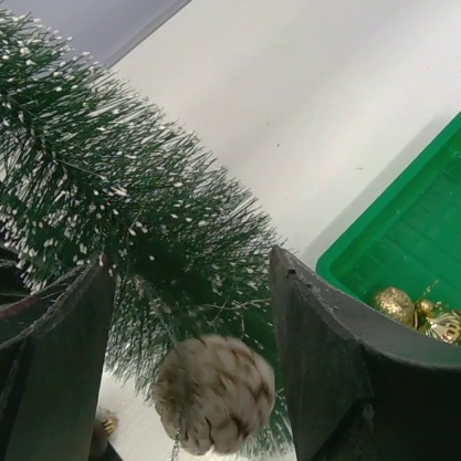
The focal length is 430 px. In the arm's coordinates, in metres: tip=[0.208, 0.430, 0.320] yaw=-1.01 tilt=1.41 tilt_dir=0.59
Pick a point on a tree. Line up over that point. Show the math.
Tree: at (109, 185)
Where the gripper would land: (194, 260)
Error right in the picture ≈ -0.023 m
Error up in the picture ≈ 0.017 m
Picture right, in the arm's axes = (cos(yaw), sin(yaw)) = (cos(-1.01), sin(-1.01)) = (0.532, -0.847)
Picture up, in the arm's axes = (-sin(yaw), cos(yaw)) = (0.847, 0.532)
Move = error right × picture right + error up × picture up = -0.023 × (0.532, -0.847) + 0.017 × (0.847, 0.532) = (0.002, 0.029) m
Goal = tip + move = (0.208, 0.430) + (0.002, 0.029) = (0.210, 0.459) m
Distance to move = √(0.002² + 0.029²) = 0.029 m
Lined up before moving (within 0.02 m)? 0.029 ≥ 0.02, so no
